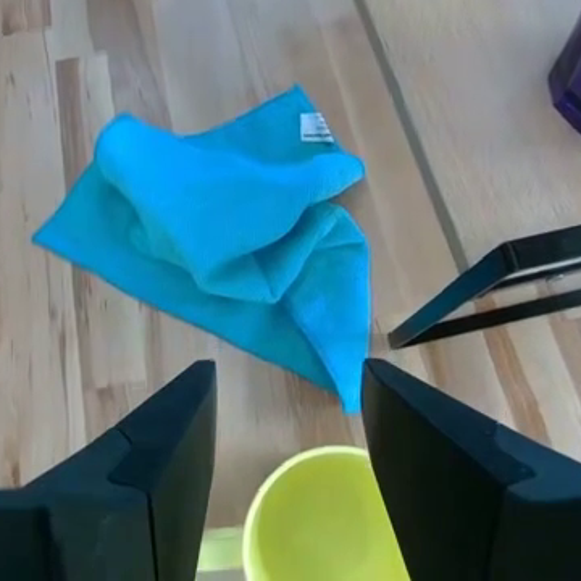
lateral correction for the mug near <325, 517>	right
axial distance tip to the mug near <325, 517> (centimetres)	12
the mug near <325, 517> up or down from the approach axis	down
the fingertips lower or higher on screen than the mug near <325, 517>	higher
